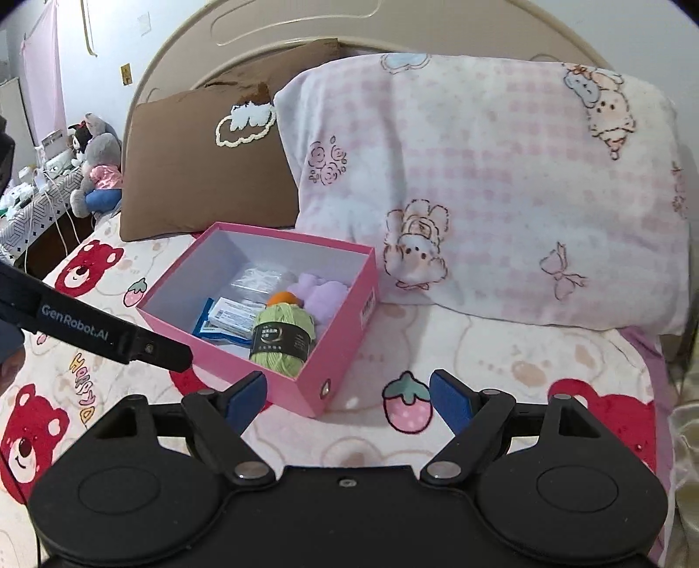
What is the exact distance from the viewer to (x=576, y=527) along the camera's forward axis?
0.108 ft

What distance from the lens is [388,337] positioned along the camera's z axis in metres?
0.44

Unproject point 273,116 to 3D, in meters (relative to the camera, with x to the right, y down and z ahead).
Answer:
(-0.128, -0.327, 0.495)

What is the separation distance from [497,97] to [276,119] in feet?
1.20

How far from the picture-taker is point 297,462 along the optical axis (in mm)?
336

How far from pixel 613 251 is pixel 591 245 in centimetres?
3.6

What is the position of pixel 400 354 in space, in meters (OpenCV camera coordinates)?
(0.070, 0.068, 0.420)

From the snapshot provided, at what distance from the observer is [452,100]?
35.9cm

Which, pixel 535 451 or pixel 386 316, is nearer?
pixel 535 451

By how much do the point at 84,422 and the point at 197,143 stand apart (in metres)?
0.57

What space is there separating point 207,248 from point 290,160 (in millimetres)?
202

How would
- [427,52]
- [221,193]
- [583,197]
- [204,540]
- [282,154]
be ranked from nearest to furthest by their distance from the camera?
[204,540], [583,197], [427,52], [282,154], [221,193]

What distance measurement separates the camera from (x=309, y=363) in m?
0.31

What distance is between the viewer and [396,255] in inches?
17.43

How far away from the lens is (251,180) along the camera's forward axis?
0.56 m

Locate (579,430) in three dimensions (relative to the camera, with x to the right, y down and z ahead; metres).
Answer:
(0.062, 0.034, 0.066)

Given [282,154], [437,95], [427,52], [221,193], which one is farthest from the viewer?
[221,193]

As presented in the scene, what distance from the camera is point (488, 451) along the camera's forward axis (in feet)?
0.21

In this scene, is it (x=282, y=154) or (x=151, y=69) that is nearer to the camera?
(x=282, y=154)

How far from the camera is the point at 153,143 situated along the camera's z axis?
0.63 m

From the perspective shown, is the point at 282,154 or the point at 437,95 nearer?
the point at 437,95

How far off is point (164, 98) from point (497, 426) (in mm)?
953

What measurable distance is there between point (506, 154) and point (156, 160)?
729 mm
